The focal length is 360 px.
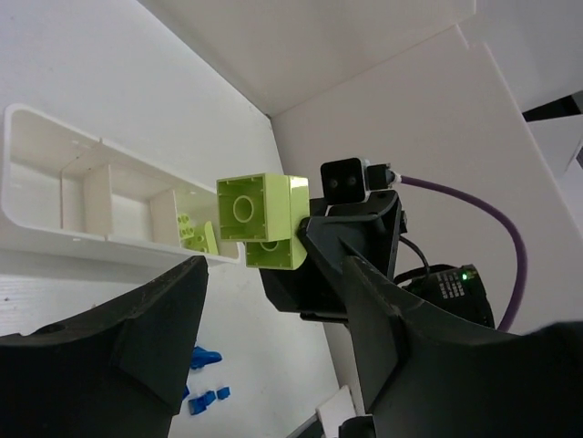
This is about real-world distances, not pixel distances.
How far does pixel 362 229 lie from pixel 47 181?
0.928 feet

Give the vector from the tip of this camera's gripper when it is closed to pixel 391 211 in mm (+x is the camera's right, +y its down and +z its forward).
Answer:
(80, -26, 120)

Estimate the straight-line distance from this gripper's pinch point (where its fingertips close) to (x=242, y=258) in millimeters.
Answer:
444

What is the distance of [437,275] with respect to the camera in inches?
11.61

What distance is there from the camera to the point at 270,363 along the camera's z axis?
1.809 ft

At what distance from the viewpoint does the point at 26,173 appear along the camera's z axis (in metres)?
0.30

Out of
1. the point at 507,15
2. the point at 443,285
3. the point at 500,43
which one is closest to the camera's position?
the point at 443,285

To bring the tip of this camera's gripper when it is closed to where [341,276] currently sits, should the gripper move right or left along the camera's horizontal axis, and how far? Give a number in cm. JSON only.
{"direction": "right", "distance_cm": 3.4}

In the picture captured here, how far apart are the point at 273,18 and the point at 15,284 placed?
644 millimetres

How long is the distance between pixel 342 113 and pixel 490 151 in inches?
14.25

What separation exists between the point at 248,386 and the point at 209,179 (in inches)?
12.42

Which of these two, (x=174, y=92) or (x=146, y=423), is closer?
(x=146, y=423)

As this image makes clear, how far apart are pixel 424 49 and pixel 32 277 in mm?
894

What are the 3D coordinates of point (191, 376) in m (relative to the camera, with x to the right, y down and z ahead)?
(-0.115, 0.171, 0.399)

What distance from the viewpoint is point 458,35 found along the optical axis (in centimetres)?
81.5

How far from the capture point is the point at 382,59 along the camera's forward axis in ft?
2.87

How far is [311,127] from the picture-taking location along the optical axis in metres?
0.95

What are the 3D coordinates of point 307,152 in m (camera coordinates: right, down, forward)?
(0.037, -0.188, 0.944)

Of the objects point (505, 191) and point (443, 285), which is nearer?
point (443, 285)

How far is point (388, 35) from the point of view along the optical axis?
80.2 cm

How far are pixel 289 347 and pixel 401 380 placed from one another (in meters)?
0.58

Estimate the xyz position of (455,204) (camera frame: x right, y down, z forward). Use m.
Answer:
(0.349, -0.042, 0.765)

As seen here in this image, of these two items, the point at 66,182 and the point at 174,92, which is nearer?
the point at 66,182

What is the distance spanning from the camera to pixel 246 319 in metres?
0.53

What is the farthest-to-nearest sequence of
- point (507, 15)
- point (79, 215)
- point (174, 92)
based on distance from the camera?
1. point (507, 15)
2. point (174, 92)
3. point (79, 215)

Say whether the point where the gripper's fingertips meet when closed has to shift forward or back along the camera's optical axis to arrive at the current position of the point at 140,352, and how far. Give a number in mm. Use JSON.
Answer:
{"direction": "back", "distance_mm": 68}

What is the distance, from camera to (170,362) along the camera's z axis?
4.01 inches
